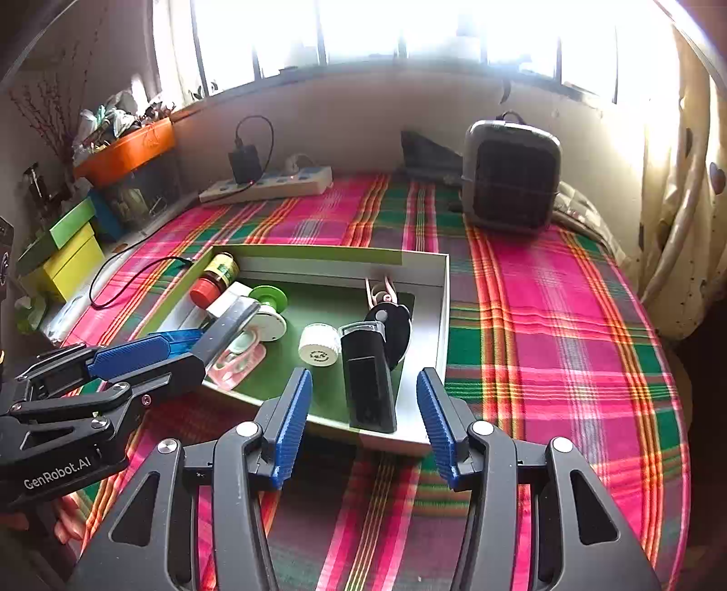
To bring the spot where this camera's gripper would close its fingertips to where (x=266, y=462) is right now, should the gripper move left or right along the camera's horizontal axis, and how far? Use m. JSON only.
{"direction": "left", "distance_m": 0.028}

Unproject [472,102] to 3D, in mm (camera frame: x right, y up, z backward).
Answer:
(184, 339, -349)

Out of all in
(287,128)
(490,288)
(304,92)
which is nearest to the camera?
(490,288)

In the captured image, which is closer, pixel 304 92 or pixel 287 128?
pixel 304 92

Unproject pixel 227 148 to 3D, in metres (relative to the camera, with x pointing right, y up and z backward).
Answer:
(-0.290, 0.339, -0.487)

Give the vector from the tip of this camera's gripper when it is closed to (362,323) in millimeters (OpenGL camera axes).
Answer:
(-1, 26, -35)

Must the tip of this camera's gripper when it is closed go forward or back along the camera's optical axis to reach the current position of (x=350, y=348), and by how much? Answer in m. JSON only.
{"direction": "forward", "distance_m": 0.030}

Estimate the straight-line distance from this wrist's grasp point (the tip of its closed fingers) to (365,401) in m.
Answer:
0.024

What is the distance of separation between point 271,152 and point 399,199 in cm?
29.6

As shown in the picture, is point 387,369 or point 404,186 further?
point 404,186

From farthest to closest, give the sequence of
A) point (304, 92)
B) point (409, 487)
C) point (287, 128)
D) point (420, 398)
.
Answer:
point (287, 128) > point (304, 92) > point (409, 487) > point (420, 398)

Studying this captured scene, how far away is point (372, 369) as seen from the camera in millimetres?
151

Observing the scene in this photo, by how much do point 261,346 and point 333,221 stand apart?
0.653ft

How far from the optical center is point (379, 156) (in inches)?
18.10

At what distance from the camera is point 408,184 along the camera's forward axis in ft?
1.401

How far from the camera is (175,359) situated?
0.111 metres

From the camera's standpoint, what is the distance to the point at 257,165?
44.8cm

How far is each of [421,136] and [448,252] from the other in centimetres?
24.9

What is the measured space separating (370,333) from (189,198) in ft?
2.013

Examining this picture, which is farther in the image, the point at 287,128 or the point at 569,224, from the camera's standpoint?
the point at 287,128

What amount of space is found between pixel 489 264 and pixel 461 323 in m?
0.090

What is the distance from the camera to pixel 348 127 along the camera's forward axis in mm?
430

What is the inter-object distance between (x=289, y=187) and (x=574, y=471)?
0.473m

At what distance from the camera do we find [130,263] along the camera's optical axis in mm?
354

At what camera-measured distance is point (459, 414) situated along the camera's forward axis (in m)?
0.083

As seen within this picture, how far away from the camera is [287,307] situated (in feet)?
0.793

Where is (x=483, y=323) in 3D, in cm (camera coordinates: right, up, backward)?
(10.0, -1.4, -21.4)
